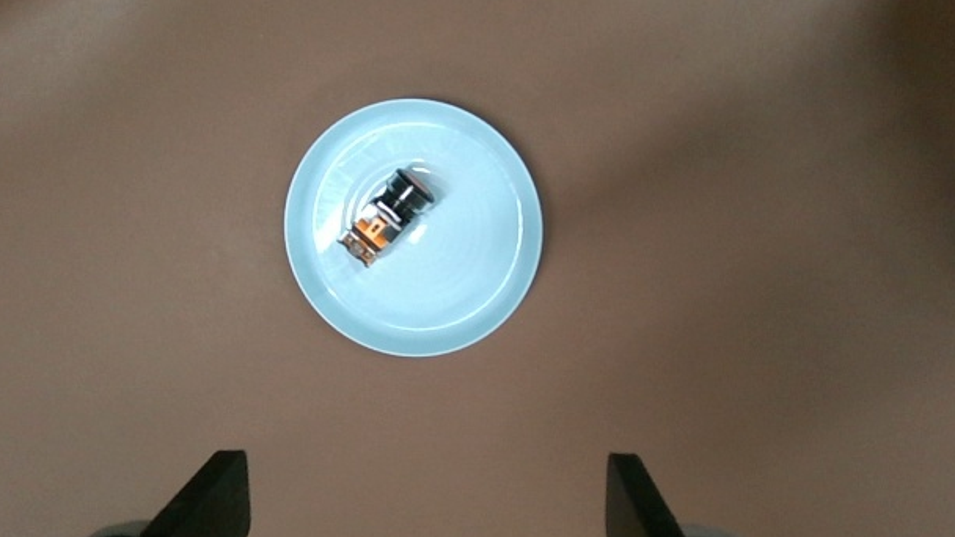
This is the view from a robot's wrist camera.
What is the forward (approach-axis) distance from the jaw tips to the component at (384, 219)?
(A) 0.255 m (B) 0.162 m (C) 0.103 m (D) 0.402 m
(A) 0.255 m

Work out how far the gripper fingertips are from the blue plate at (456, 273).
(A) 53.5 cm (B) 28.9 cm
(B) 28.9 cm

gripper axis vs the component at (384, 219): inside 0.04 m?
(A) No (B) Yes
(A) No

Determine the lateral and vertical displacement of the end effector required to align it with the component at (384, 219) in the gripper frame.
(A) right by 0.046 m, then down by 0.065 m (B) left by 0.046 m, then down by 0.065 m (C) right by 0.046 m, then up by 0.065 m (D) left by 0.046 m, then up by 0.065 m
(D) left by 0.046 m, then up by 0.065 m

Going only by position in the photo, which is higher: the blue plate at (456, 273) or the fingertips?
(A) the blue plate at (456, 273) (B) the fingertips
(A) the blue plate at (456, 273)

